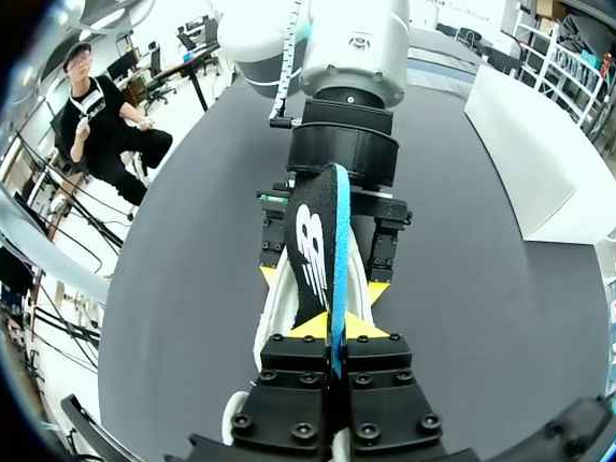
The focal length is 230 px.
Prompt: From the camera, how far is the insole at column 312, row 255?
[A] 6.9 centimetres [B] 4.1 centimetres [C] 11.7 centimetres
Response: [C] 11.7 centimetres

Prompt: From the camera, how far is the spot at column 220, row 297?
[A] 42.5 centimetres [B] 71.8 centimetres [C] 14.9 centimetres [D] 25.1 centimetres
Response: [D] 25.1 centimetres

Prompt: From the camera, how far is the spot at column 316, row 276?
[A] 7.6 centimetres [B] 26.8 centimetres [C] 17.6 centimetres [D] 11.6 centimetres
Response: [D] 11.6 centimetres

